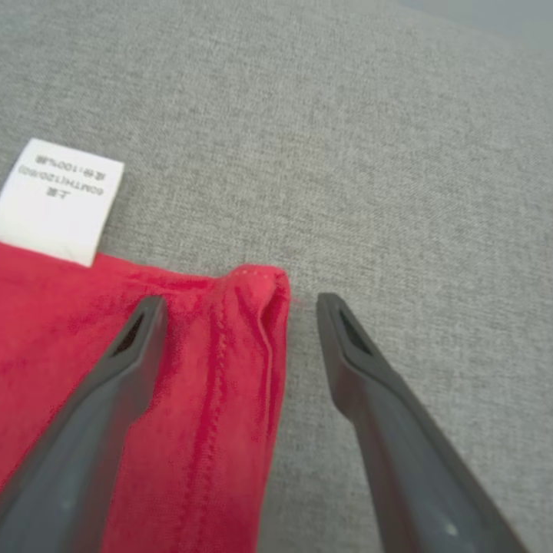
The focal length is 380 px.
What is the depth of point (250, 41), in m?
0.150
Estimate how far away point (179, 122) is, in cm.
12.7
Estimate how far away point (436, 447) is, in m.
0.063
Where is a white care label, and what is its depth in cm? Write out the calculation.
Position in the image: (64, 181)
Edges: (3, 186), (107, 215)
Size in the image = sqrt((107 - 3)^2 + (215 - 186)^2) = 108 px
Physical size ≈ 2.8 cm
Distance = focal length * physical size / size in the image = 380 * 2.8 / 108 = 9.9 cm
